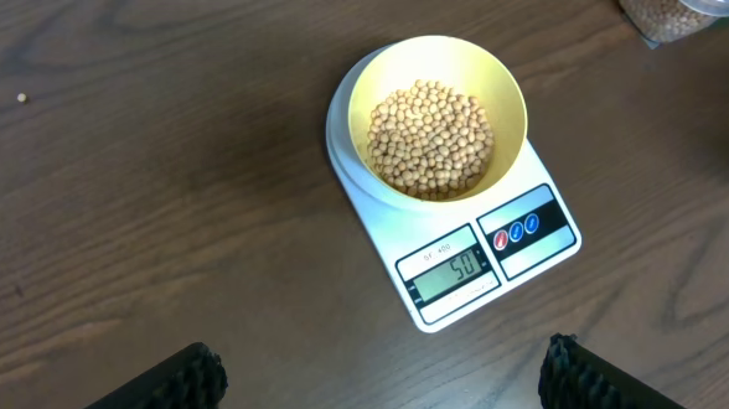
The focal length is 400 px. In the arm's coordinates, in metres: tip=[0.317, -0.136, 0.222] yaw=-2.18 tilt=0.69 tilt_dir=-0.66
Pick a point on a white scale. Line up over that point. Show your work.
White scale: at (481, 268)
Where the gripper would land: (369, 333)
Error right in the image ≈ 0.086 m
Error up in the image ≈ 0.050 m
Image right, in the arm's axes = (cos(yaw), sin(yaw)) = (cos(-2.18), sin(-2.18)) = (-0.572, -0.820)
Image up, in the arm's axes = (-sin(yaw), cos(yaw)) = (0.820, -0.572)
Move = error right · image right + error up · image up = 0.086 · (-0.572, -0.820) + 0.050 · (0.820, -0.572) = (-0.008, -0.099) m
New position = tip + move = (0.317, -0.136) + (-0.008, -0.099) = (0.309, -0.235) m
Distance to move = √((-0.008)² + (-0.099)²) = 0.099 m
Lined up already (within 0.02 m)? 0.099 ≥ 0.02, so no
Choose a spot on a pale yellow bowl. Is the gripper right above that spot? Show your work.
Pale yellow bowl: at (427, 118)
Where the gripper would land: (369, 333)
Error right in the image ≈ 0.040 m
Error up in the image ≈ 0.159 m
Image right, in the arm's axes = (cos(yaw), sin(yaw)) = (cos(-2.18), sin(-2.18)) = (-0.572, -0.820)
Image up, in the arm's axes = (-sin(yaw), cos(yaw)) = (0.820, -0.572)
Move = error right · image right + error up · image up = 0.040 · (-0.572, -0.820) + 0.159 · (0.820, -0.572) = (0.107, -0.124) m
New position = tip + move = (0.317, -0.136) + (0.107, -0.124) = (0.424, -0.260) m
Distance to move = √(0.107² + (-0.124)²) = 0.164 m
Lined up (within 0.02 m)? 0.164 ≥ 0.02, so no
